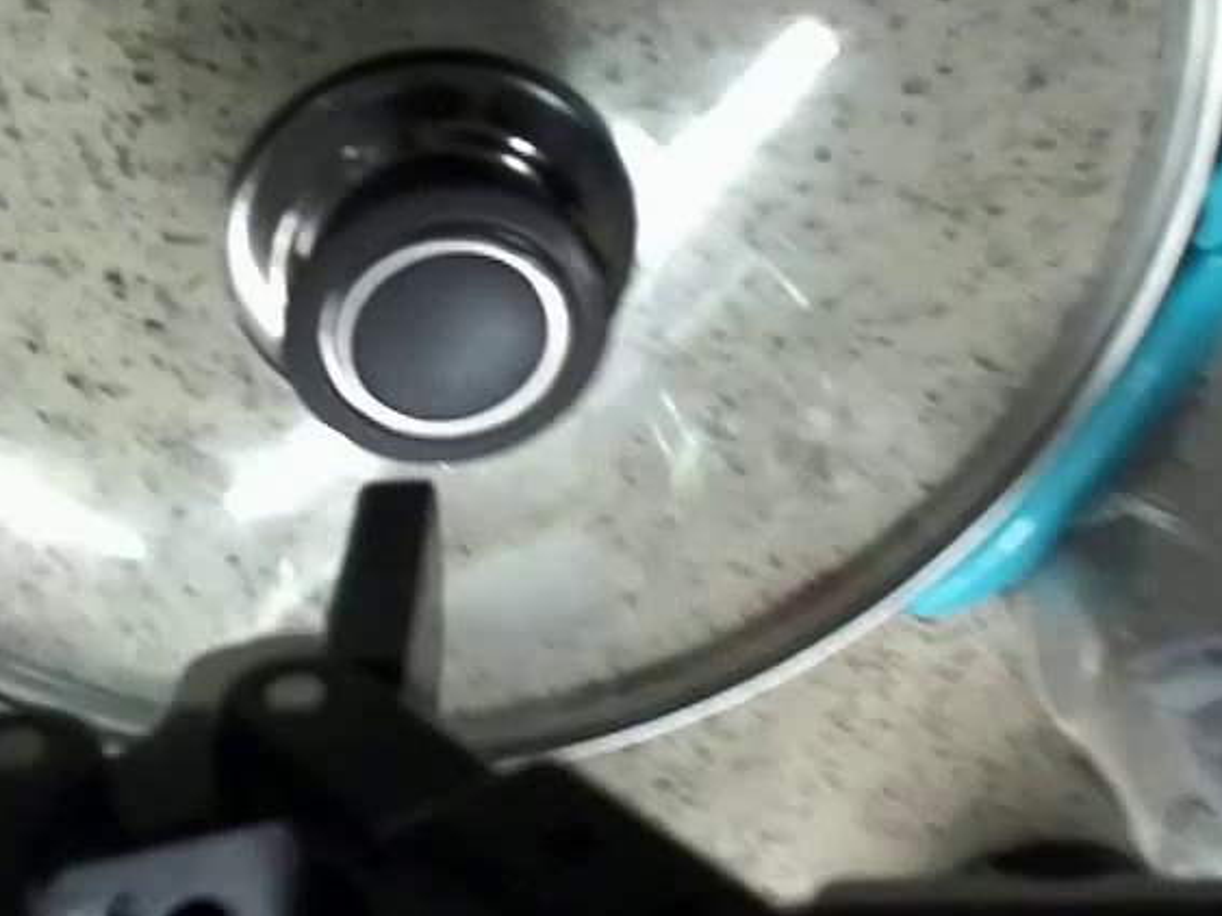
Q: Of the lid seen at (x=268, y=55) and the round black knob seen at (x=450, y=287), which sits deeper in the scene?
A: Farther: the lid
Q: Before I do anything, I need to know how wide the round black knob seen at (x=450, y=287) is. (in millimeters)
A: Probably around 42mm.
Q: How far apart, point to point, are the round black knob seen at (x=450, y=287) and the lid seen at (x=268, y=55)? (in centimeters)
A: Roughly 6.3cm in a straight line.
